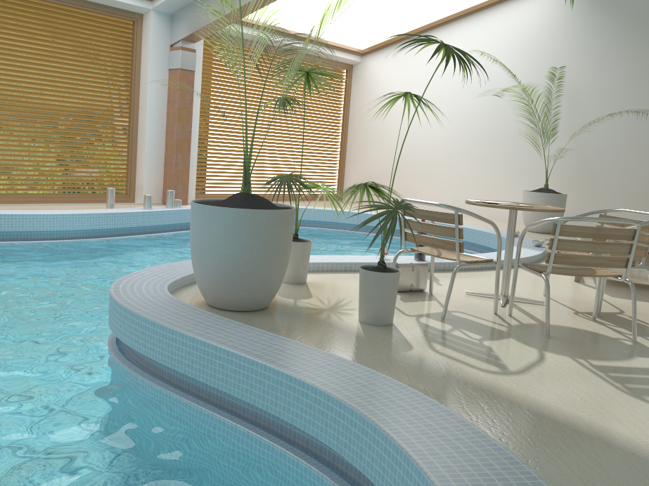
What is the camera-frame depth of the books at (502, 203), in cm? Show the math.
Opposite edges: (481, 201), (519, 204)
Actual size parallel to the image plane ≈ 28.4 cm
Size in pixels = sqrt((519 - 481)^2 + (204 - 201)^2) = 38 px
Focal length ≈ 620 px
Distance from the camera = focal length * actual size / size in pixels = 620 * 28.4 / 38 = 463.4 cm
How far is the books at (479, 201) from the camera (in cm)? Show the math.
Opposite edges: (465, 201), (492, 202)
Actual size parallel to the image plane ≈ 20.9 cm
Size in pixels = sqrt((492 - 465)^2 + (202 - 201)^2) = 27 px
Distance from the camera = focal length * actual size / size in pixels = 620 * 20.9 / 27 = 479.9 cm
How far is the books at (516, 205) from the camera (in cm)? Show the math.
Opposite edges: (497, 204), (536, 204)
Actual size parallel to the image plane ≈ 28.6 cm
Size in pixels = 536 - 497 = 39 px
Distance from the camera = focal length * actual size / size in pixels = 620 * 28.6 / 39 = 454.7 cm
